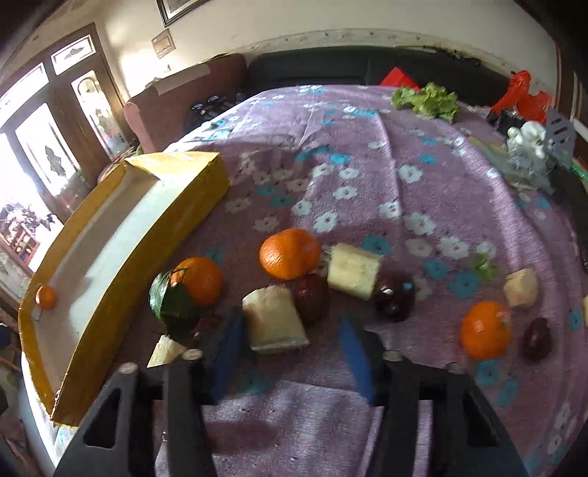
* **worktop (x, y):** <368, 176>
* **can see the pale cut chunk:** Yes
